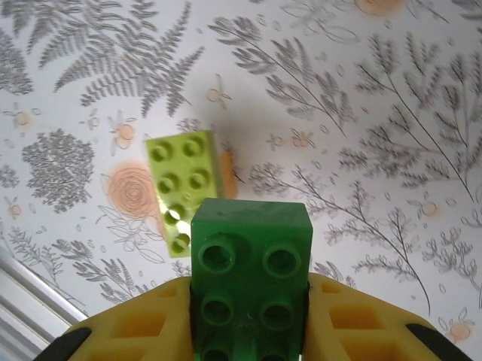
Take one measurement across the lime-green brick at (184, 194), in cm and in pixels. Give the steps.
Actual span ≈ 3.4 cm
Edges: (157, 200), (224, 186)
Span in pixels = sqrt((224 - 157)^2 + (200 - 186)^2) = 68 px
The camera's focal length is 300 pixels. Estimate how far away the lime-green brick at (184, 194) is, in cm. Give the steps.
Depth = focal length * actual span / span in pixels = 300 * 3.4 / 68 = 15.0 cm
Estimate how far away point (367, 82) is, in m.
0.181
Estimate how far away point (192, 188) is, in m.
0.142
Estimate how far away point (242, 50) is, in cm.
18.6
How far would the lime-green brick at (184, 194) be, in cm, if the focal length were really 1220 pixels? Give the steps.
Depth = focal length * actual span / span in pixels = 1220 * 3.4 / 68 = 61.0 cm
